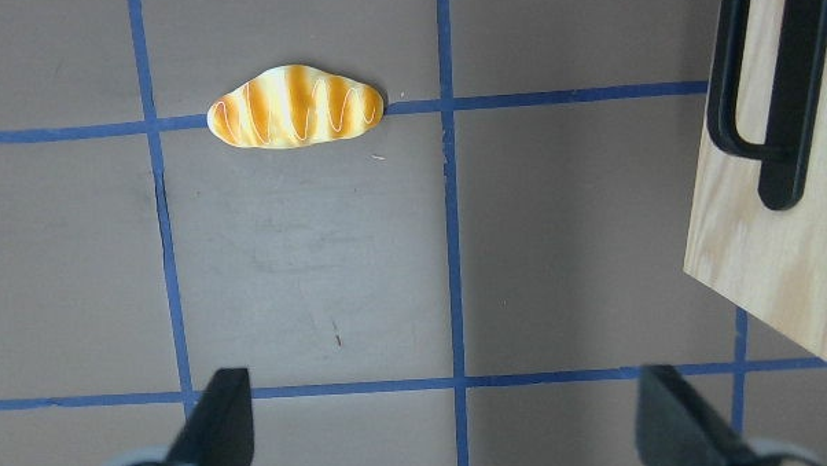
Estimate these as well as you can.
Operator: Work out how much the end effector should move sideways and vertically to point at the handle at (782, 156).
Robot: Right: 14.9 centimetres; up: 4.1 centimetres.
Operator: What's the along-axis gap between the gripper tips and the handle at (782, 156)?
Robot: Approx. 12.8 centimetres.
